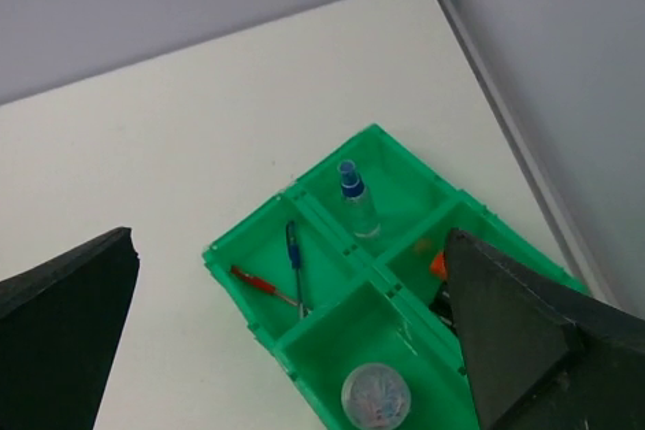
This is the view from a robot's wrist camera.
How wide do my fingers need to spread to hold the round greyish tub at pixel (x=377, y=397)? approx. 0.060 m
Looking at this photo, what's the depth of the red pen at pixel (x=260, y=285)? approx. 0.608 m
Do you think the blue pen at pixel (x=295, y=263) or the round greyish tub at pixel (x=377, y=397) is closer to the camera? the round greyish tub
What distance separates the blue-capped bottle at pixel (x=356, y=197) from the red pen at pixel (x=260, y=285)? approx. 0.158 m
